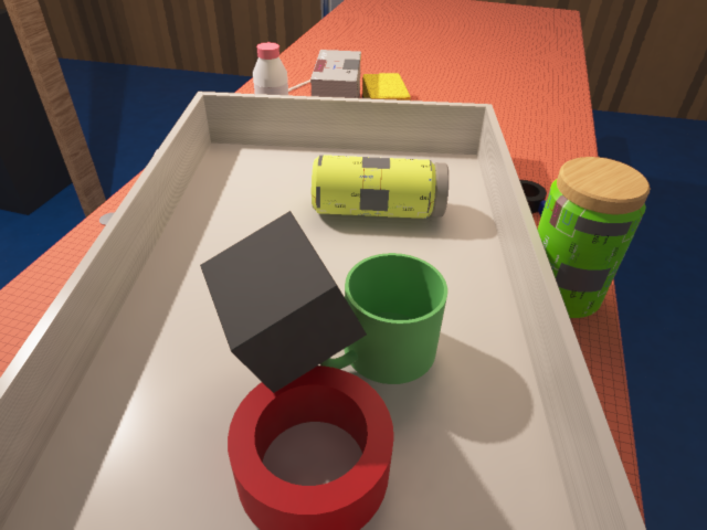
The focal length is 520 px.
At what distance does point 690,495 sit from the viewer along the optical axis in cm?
130.4

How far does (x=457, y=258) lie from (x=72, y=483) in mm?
404

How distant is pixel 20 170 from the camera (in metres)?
2.047

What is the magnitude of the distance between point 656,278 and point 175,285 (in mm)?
1907

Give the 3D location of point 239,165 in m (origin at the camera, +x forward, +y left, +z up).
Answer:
(0.710, 0.155, 0.136)

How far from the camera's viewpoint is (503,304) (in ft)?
1.696

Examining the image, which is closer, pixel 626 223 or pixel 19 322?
pixel 626 223

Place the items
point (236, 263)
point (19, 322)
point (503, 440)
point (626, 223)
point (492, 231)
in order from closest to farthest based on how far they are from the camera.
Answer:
point (236, 263) → point (503, 440) → point (626, 223) → point (19, 322) → point (492, 231)

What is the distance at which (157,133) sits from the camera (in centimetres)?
270.4

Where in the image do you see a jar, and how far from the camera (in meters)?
[590, 228], 0.435 meters

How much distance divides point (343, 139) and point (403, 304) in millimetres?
338

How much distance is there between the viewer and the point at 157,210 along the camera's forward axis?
575 mm

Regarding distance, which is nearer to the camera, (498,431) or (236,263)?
(236,263)

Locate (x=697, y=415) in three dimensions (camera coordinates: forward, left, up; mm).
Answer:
(1481, -976, -428)

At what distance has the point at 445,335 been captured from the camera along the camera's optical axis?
1.589 ft

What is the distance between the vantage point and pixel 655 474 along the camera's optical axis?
1.344 m

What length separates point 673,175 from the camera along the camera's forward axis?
2.501 m

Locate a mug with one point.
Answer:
[393, 298]

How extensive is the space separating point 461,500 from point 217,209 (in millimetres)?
425

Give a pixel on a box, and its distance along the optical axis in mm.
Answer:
(280,304), 339 mm
